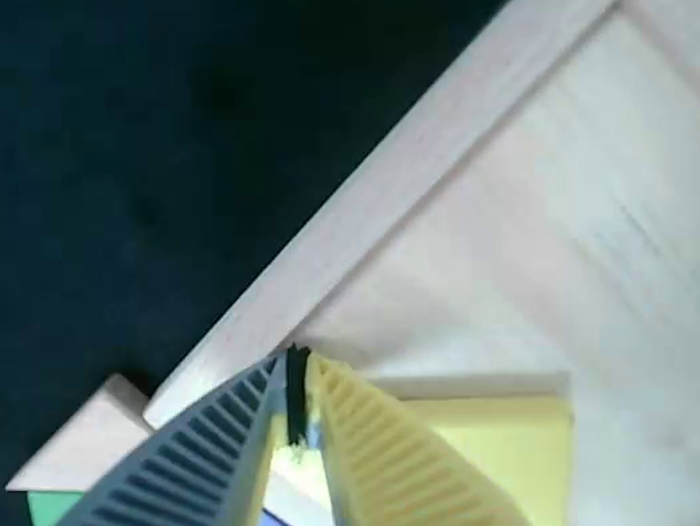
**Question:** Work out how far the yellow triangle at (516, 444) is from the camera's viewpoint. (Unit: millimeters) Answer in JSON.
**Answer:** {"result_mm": 122}

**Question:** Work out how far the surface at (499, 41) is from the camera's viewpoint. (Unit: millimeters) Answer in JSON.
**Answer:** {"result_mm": 98}

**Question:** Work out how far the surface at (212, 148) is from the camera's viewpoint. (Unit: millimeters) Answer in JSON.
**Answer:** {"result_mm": 105}

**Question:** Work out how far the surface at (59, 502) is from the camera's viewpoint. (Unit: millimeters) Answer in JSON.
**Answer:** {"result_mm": 129}

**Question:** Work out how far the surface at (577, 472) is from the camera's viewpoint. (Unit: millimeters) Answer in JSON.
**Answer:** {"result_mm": 130}

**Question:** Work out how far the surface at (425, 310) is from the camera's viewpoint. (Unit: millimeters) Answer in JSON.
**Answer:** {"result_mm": 116}

